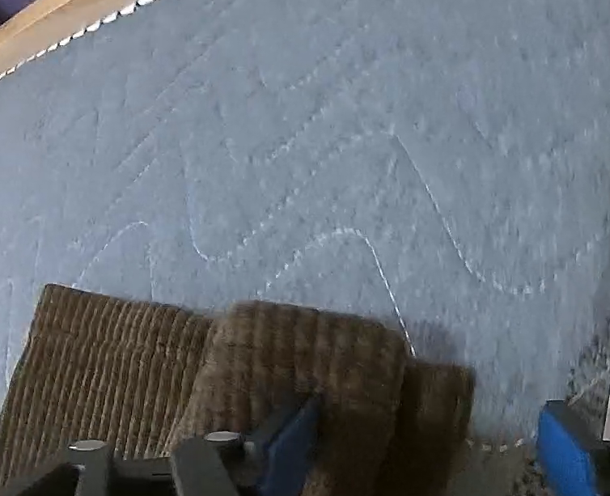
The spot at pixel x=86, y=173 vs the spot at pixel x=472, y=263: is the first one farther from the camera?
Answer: yes
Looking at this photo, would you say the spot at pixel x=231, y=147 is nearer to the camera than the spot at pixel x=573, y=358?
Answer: no
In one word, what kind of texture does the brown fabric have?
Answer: Ribbed
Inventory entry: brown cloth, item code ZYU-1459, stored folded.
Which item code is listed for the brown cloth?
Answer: ZYU-1459
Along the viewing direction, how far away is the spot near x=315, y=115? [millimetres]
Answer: 293
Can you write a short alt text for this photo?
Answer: A folded brown cloth lies on a grey-blue quilted surface, with parts of a gripper at the bottom edge.
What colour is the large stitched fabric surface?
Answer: The large stitched surface is greyish blue.
